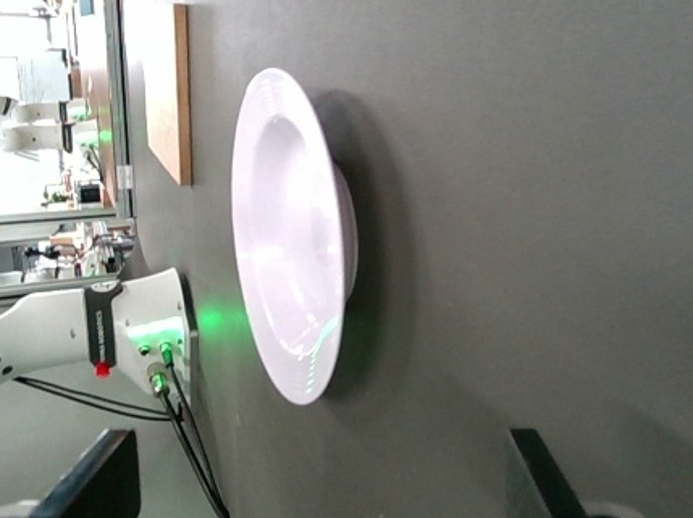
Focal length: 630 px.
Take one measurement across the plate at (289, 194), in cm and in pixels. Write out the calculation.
Real span ~ 20.0 cm
Opposite edges: (281, 72), (309, 401)
Span in the image = sqrt((309 - 281)**2 + (401 - 72)**2) = 330 px
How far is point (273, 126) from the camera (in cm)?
42.9
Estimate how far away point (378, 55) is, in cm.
33.2
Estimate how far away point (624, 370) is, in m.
0.200
